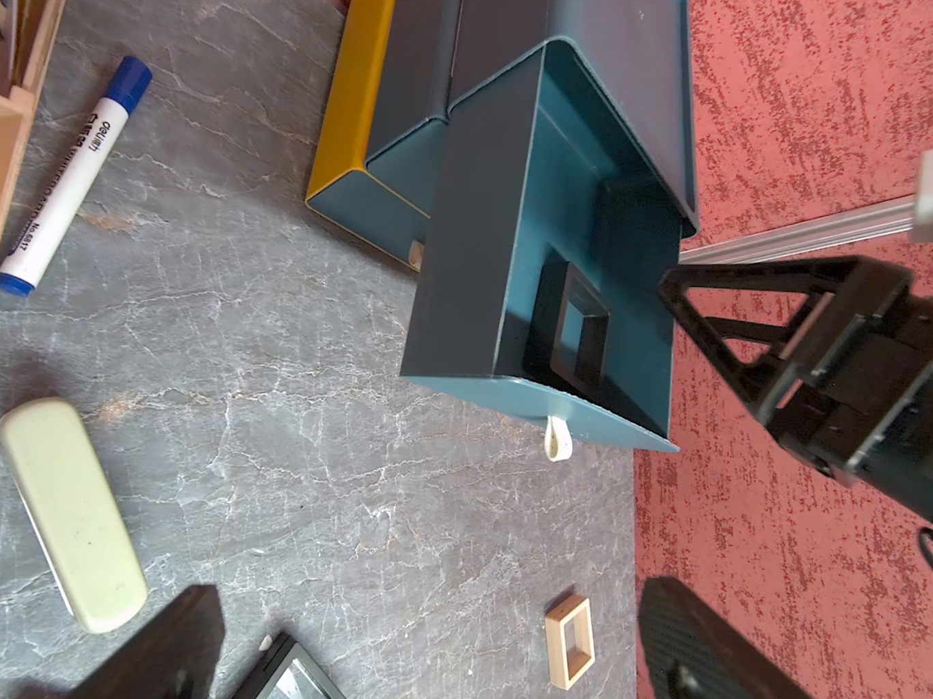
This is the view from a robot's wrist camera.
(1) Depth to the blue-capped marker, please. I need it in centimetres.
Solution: 24.3 cm
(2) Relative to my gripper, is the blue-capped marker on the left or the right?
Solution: Left
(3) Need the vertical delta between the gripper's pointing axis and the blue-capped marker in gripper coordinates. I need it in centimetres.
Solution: Up 5.1 cm
